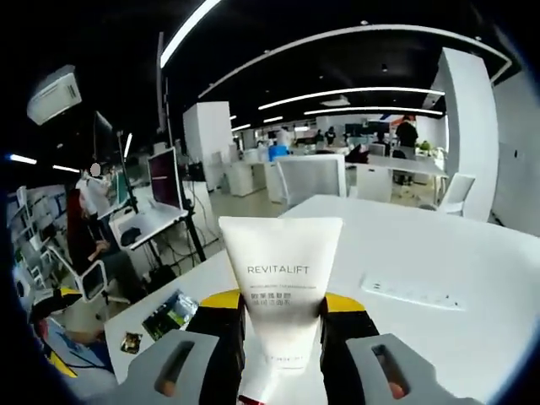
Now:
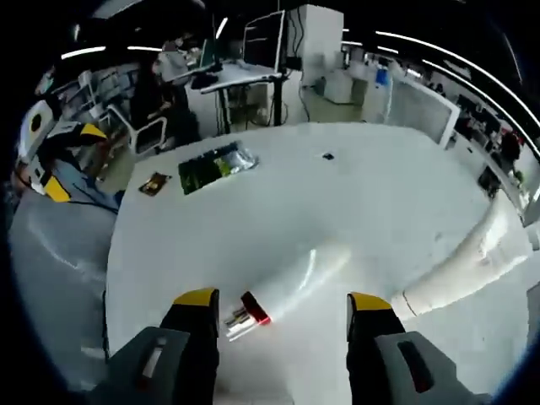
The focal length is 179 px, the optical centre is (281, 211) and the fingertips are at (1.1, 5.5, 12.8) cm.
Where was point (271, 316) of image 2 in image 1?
[261, 401]
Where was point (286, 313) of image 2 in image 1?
[271, 397]
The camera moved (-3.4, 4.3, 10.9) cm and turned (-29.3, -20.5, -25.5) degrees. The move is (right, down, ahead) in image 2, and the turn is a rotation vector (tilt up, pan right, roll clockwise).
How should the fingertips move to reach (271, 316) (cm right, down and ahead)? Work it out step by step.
Match in image 1: (261, 401)
Lens distortion: too large to triangulate
Depth ~ 14.4 cm
Right of the camera ~ -0.9 cm
Down from the camera ~ 9.7 cm
Offset = (right, down, depth) - fingertips = (-0.9, 9.7, 14.4) - (1.1, 5.5, 12.8) = (-2.0, 4.2, 1.6) cm
Is that point where the fingertips would close? no
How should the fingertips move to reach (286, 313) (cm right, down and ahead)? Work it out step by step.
Match in image 1: (271, 397)
Lens distortion: too large to triangulate
Depth ~ 17.5 cm
Right of the camera ~ 0.6 cm
Down from the camera ~ 11.2 cm
Offset = (right, down, depth) - fingertips = (0.6, 11.2, 17.5) - (1.1, 5.5, 12.8) = (-0.5, 5.7, 4.7) cm
Is that point where the fingertips would close? no
